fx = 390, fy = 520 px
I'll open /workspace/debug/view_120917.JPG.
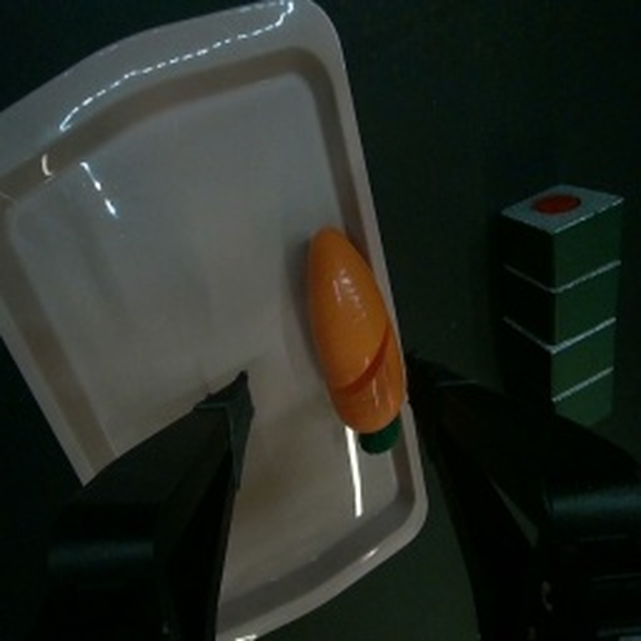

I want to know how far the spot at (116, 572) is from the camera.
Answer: It's about 6.9 centimetres away.
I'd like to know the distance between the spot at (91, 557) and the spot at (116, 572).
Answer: Just about 0.5 centimetres.
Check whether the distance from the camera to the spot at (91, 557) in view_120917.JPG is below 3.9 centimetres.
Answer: No.
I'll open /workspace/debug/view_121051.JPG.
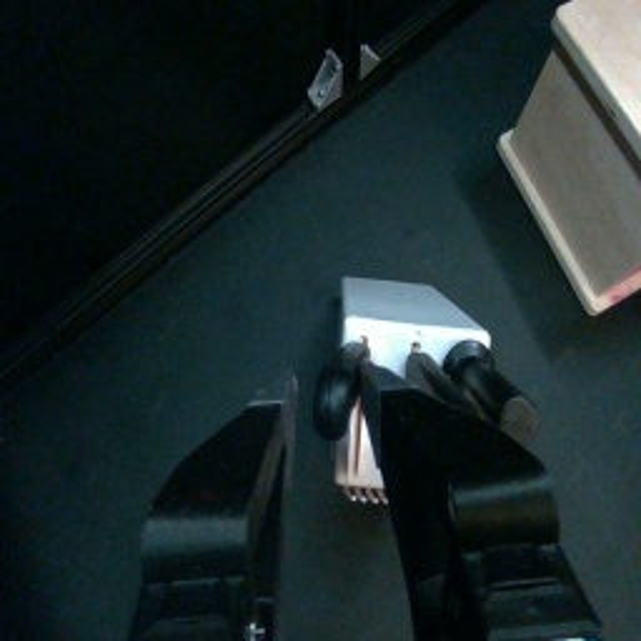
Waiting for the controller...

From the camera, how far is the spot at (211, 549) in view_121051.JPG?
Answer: Estimated at 7.0 centimetres.
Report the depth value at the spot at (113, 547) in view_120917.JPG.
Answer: 6.9 centimetres, roughly.
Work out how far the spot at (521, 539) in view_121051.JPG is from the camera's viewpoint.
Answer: It's about 7.1 centimetres away.
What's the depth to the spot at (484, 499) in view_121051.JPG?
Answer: I'd say 7.2 centimetres.
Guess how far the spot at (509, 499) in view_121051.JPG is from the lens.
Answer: 7.2 centimetres, roughly.
